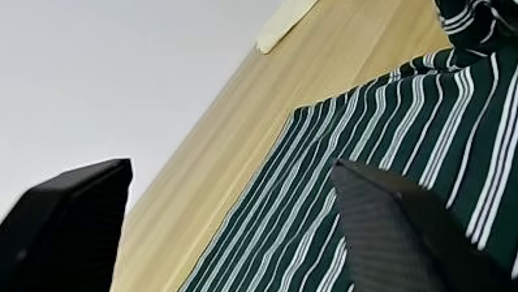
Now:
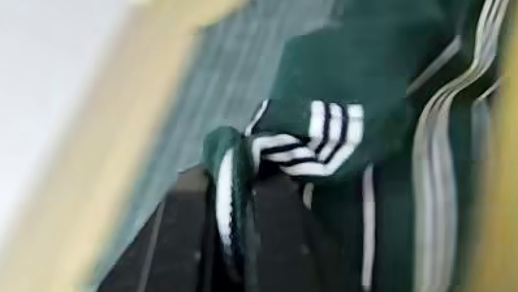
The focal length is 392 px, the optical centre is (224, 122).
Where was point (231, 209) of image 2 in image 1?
moved
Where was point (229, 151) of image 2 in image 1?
moved
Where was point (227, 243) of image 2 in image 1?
moved
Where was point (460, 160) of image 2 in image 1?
moved
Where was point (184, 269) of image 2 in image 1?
on the gripper
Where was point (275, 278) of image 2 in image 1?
on the gripper
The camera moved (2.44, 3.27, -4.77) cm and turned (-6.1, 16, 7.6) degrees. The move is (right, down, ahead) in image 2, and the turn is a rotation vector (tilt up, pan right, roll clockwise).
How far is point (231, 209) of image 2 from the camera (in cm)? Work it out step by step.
In image 1: it moved, so can't triangulate
Estimated depth ≈ 7.4 cm
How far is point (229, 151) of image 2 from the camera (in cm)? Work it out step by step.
In image 1: it moved, so can't triangulate
Estimated depth ≈ 8.3 cm
